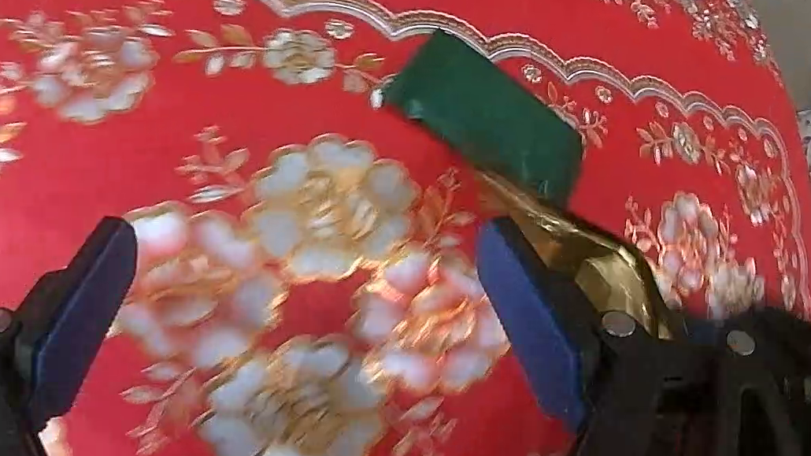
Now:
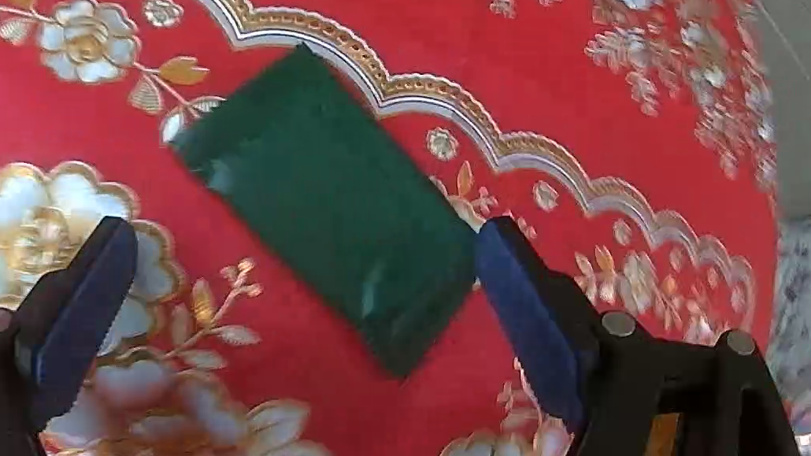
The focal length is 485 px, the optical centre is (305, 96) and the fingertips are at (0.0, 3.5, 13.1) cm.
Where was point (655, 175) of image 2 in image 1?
[673, 68]
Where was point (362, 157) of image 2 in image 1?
[495, 88]
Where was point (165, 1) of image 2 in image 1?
[338, 22]
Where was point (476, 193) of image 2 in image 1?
[562, 100]
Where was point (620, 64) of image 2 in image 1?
out of view
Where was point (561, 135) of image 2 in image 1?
[600, 54]
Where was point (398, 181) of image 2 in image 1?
[519, 98]
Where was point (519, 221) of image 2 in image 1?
[594, 113]
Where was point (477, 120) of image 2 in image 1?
[546, 55]
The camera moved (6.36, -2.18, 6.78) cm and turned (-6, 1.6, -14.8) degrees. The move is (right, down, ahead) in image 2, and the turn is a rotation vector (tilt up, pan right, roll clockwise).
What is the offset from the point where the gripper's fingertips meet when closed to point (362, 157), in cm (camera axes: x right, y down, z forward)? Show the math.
Same point in image 1: (495, 88)
Lens distortion: too large to triangulate
Depth ≈ 14.0 cm
Right of the camera = (x − centre x) × depth / focal length = (362 − 305) × 14.0 / 485 = 1.6 cm
Down from the camera = (y − centre y) × depth / focal length = (157 − 96) × 14.0 / 485 = 1.8 cm
From the fingertips = (right, down, depth) − fingertips = (1.6, 1.8, 14.0) − (0.0, 3.5, 13.1) = (1.6, -1.7, 0.9) cm
If I closed now, would that point be between the fingertips? maybe
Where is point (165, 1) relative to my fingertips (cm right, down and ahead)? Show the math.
Same point in image 1: (338, 22)
Lens distortion: small
Without the rotation = (338, 22) rotated by (6, -1.6, 14.8) degrees = (350, -21)
Parallax in x = 350 − 165 = 185 px
Pixels from centre = 350 − 305 = 45 px
Depth = (focal length × move right − pixels from centre × move ahead) / parallax = (485 × 6.36 − 45 × 6.78) / 185 = (3084.6 − 305.1) / 185 = 2779.5 / 185 = 15.0 cm
Right of the camera ≈ -4.5 cm
Down from the camera ≈ -3.1 cm
From the fingertips = (right, down, depth) − fingertips = (-4.5, -3.1, 15.0) − (0.0, 3.5, 13.1) = (-4.5, -6.6, 1.9) cm
If I closed now, would that point be between the fingertips? no
